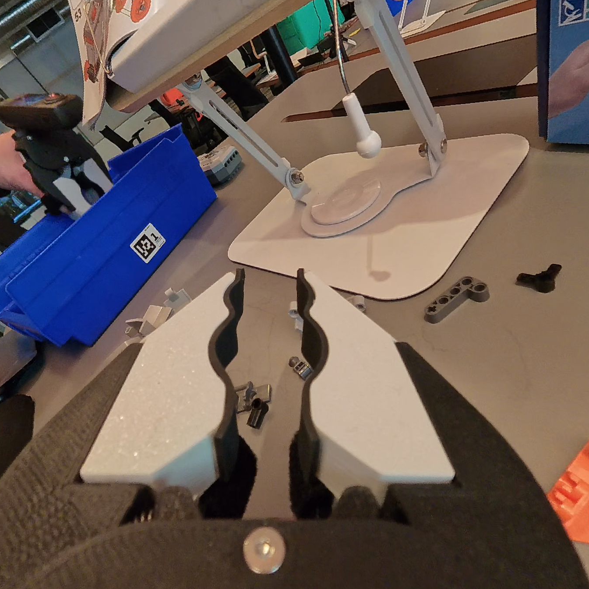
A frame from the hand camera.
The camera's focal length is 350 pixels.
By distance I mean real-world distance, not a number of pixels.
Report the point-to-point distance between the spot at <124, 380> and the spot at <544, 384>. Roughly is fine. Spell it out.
sixteen centimetres

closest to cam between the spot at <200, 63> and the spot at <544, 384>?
the spot at <544, 384>

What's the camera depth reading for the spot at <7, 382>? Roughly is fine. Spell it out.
thirty-six centimetres

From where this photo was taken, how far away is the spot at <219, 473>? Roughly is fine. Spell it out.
seven centimetres

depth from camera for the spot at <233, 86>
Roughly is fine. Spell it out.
two hundred fifty centimetres

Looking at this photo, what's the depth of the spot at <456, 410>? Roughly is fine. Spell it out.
eight centimetres

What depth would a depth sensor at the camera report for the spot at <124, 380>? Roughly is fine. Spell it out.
eight centimetres

